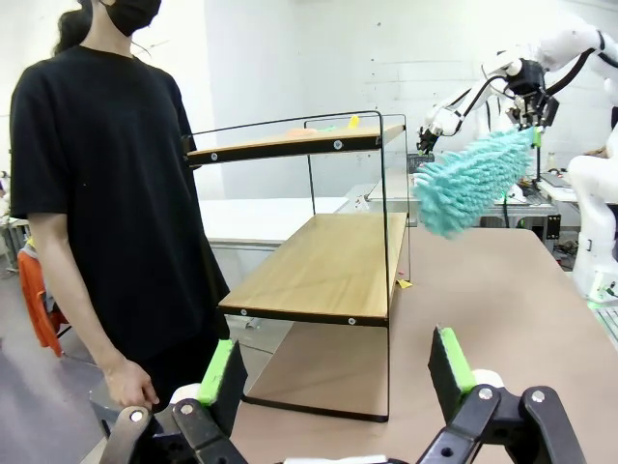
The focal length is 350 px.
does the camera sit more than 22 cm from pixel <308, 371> Yep.
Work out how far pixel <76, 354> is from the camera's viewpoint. 194.7 cm.
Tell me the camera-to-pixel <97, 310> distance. 53.1 cm.
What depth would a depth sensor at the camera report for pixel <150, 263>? 58.9 cm.
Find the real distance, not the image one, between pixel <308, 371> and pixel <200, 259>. 34.2 cm.
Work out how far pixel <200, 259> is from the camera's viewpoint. 70.6 cm.
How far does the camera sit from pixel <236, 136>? 214.3 cm.
